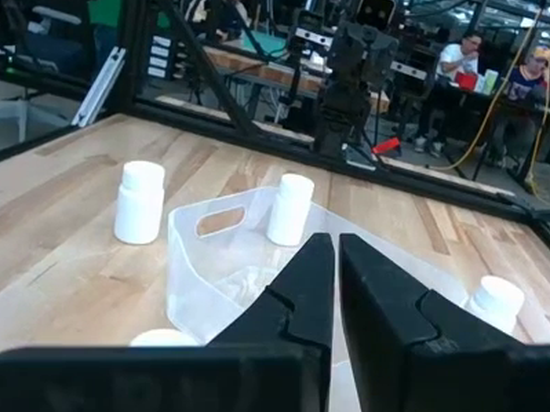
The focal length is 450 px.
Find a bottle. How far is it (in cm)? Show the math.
Location: (141, 190)
Endpoints: (135, 244), (145, 161)
Size in the image = √((145 − 135)² + (244 − 161)²) = 84 px
True size ≈ 7.9 cm
Depth = focal length × true size ÷ size in the image = 450 × 7.9 ÷ 84 = 42.3 cm
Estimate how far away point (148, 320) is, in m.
0.338
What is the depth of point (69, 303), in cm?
33.3
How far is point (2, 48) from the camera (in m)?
0.786
